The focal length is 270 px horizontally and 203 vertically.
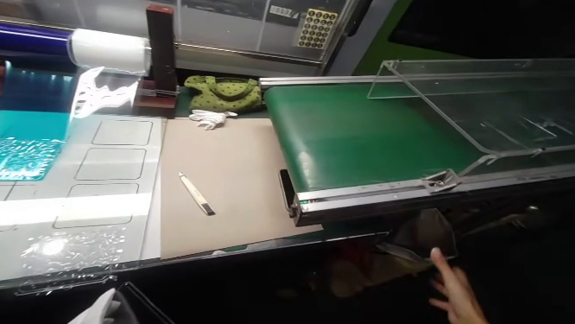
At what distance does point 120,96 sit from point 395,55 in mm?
912

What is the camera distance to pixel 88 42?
575 millimetres

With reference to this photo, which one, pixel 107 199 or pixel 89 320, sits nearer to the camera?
pixel 89 320

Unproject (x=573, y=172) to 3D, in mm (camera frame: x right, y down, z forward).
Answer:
(575, 27, 516)

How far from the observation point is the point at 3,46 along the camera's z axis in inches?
21.35

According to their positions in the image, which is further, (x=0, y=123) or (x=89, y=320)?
(x=0, y=123)

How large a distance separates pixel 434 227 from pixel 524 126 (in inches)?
19.65

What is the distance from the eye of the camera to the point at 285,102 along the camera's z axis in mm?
614

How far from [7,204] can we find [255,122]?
0.569m

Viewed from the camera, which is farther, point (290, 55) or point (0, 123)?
point (290, 55)

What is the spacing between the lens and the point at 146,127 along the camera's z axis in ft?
2.325

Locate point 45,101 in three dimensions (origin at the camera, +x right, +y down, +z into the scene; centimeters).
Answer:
(-55.1, -18.7, 62.1)

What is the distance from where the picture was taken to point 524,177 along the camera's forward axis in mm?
481

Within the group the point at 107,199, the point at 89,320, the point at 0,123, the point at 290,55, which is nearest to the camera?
the point at 89,320

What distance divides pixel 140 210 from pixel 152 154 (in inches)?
7.26

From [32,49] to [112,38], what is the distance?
15.7cm

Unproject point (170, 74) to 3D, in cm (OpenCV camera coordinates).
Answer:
(-30.0, -30.1, 68.0)

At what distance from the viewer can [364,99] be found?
63.9cm

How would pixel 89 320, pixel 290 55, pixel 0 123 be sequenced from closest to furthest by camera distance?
pixel 89 320
pixel 0 123
pixel 290 55

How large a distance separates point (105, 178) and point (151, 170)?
8.4cm

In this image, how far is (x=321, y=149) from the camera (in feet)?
1.707

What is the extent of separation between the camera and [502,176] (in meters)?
0.463

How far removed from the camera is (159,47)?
615 millimetres
